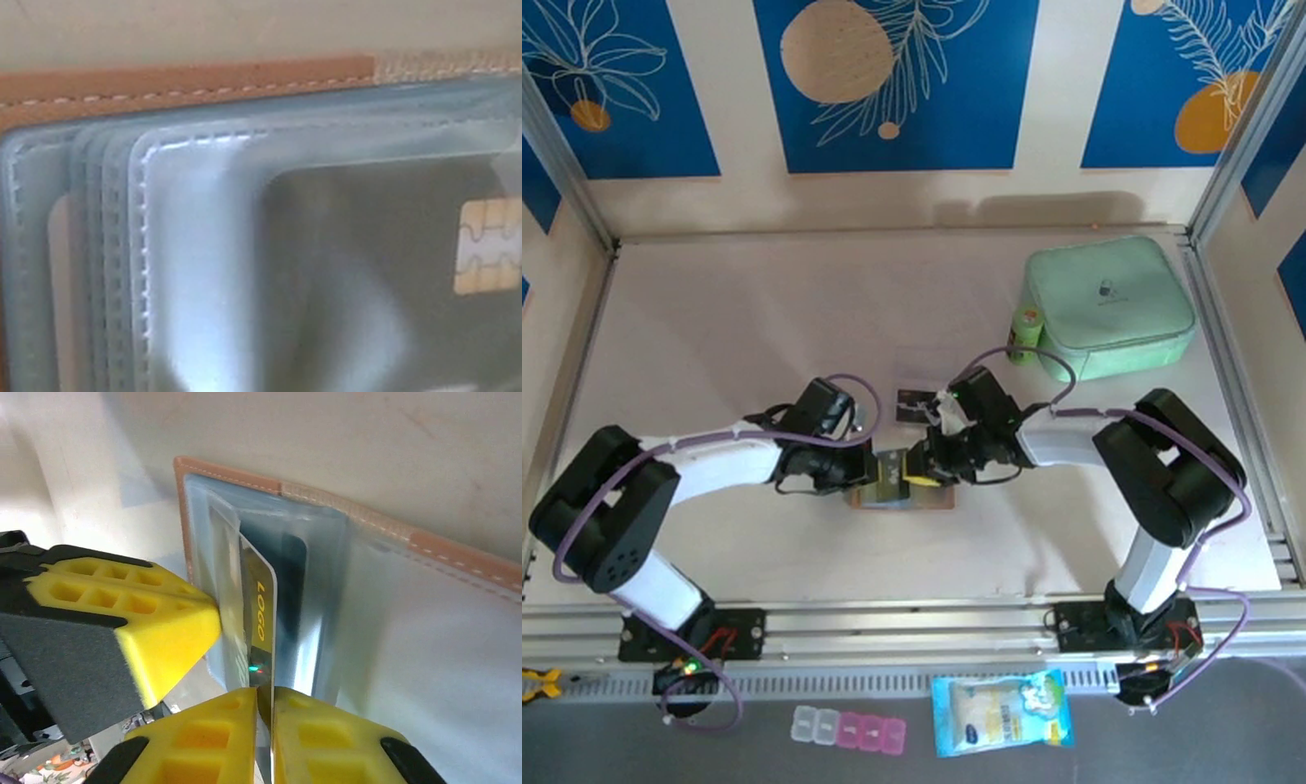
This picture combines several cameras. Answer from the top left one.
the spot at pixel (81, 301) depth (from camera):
76 millimetres
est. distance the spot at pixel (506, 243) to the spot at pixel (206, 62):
39 millimetres
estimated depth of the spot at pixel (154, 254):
76 millimetres
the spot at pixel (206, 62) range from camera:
85 millimetres
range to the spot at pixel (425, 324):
88 millimetres
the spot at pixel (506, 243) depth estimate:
88 millimetres
